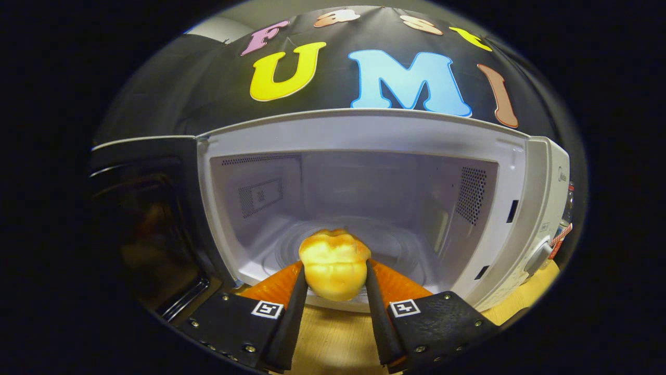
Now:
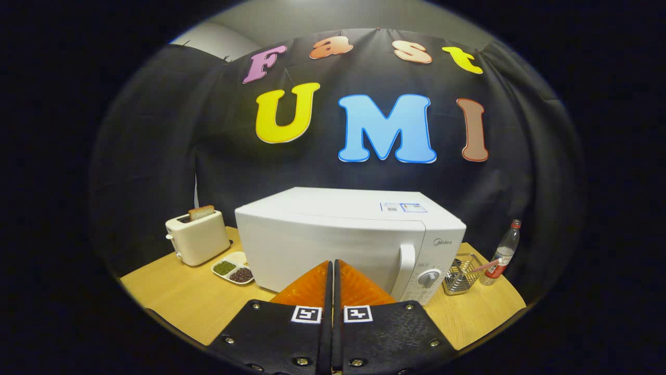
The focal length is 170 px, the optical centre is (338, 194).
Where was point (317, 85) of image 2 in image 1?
[323, 43]
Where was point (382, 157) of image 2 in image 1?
[407, 107]
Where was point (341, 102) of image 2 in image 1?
[351, 55]
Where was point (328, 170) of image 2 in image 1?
hidden
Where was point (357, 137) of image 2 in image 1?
[374, 87]
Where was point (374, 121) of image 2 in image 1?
[394, 72]
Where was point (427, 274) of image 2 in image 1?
[541, 247]
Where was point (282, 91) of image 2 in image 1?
[282, 53]
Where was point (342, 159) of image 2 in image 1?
[355, 109]
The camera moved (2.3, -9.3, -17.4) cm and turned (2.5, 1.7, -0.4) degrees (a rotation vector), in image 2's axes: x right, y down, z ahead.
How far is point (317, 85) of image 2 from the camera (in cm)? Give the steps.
Same point in image 1: (323, 43)
Lens distortion: too large to triangulate
Estimated depth ≈ 57.3 cm
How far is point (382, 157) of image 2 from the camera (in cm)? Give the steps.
Same point in image 1: (407, 107)
Lens distortion: too large to triangulate
Estimated depth ≈ 55.6 cm
